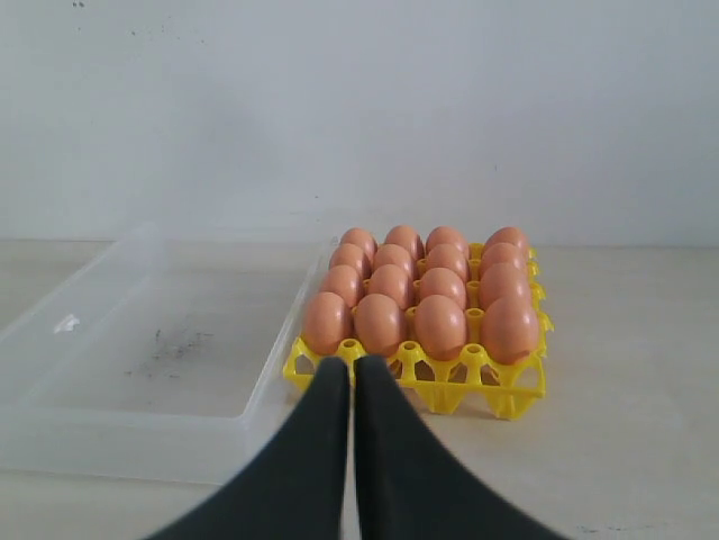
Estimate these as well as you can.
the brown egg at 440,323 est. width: 3.9 cm
